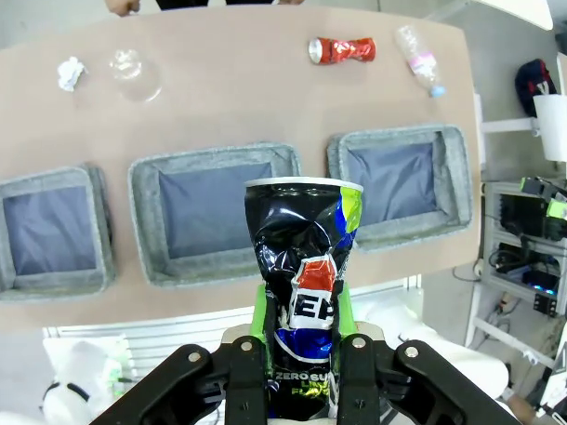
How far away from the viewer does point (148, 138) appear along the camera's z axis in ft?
1.873

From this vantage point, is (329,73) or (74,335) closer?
(329,73)

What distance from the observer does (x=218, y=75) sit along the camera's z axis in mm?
584

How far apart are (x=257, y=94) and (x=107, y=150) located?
297 millimetres

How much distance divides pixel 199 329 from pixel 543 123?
61.77 inches

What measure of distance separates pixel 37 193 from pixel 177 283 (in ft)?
1.084

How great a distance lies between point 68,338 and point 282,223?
0.855m

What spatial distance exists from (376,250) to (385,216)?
4.29 inches

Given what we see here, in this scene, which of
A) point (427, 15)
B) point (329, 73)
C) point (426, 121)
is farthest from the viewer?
point (427, 15)

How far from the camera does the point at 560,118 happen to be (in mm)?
1051

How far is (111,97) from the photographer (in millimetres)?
544

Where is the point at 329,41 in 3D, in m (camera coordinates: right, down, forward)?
(0.086, -0.320, 0.574)

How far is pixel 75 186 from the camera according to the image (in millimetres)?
544

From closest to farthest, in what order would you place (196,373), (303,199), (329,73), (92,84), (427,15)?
(196,373) < (303,199) < (92,84) < (329,73) < (427,15)

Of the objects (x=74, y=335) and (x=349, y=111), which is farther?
(x=74, y=335)

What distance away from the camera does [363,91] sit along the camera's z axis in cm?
64.7

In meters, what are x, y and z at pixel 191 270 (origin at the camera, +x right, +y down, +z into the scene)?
(-0.172, 0.107, 0.604)

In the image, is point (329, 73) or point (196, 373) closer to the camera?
point (196, 373)

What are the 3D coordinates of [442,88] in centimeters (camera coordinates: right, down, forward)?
(34.7, -27.1, 64.7)

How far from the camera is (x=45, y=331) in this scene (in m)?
0.682

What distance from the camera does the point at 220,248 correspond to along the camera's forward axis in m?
0.623

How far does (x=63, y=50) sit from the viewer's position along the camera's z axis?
505 millimetres

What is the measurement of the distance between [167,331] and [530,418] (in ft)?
8.598
